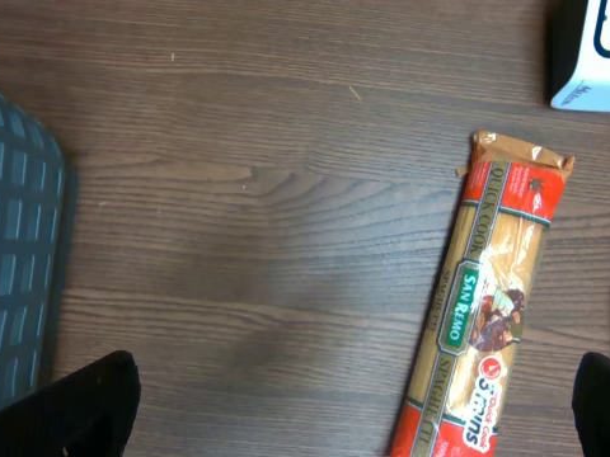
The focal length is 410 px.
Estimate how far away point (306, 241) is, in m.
0.381
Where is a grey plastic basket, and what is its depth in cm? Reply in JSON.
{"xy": [6, 172], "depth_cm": 27.2}
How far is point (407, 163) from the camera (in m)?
0.394
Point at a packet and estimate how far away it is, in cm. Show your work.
Pixel: (520, 172)
Edge pixels: (435, 292), (524, 316)
Span in pixels = sqrt((524 - 435)^2 + (316 - 292)^2) = 92 px
Actual span ≈ 7.6 cm
Depth = focal length * actual span / span in pixels = 410 * 7.6 / 92 = 33.9 cm
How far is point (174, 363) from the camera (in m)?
0.364
